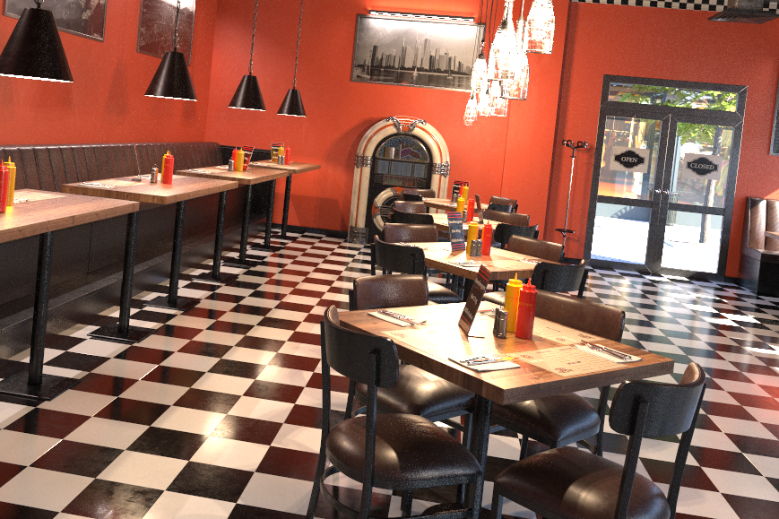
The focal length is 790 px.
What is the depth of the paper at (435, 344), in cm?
292.8
